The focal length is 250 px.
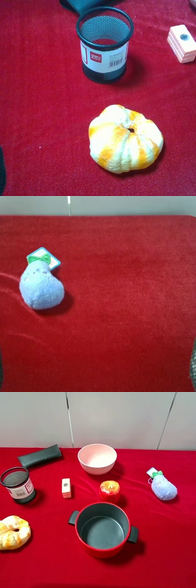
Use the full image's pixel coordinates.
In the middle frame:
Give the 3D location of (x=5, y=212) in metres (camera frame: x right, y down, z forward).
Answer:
(-0.220, -0.194, 0.584)

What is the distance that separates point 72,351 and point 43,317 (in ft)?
0.256

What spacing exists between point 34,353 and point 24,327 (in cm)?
5.1

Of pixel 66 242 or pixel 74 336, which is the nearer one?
pixel 74 336

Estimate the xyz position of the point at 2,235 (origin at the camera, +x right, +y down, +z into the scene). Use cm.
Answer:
(-20.7, -12.7, 53.3)

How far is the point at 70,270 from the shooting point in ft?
1.519

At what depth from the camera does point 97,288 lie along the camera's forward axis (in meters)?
0.433

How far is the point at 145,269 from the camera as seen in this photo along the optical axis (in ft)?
1.514

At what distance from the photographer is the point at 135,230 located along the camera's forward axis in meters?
0.542

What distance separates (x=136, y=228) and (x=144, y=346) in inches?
11.40

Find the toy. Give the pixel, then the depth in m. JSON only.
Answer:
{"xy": [41, 288], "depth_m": 0.367}

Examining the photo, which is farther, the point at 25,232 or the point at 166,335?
the point at 25,232

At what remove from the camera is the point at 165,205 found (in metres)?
0.583

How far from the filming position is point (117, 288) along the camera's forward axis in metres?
0.433

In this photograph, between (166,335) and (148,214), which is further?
(148,214)

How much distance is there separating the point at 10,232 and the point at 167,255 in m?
0.338

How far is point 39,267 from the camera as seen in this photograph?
38.8 centimetres

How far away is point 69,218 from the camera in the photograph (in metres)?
0.574
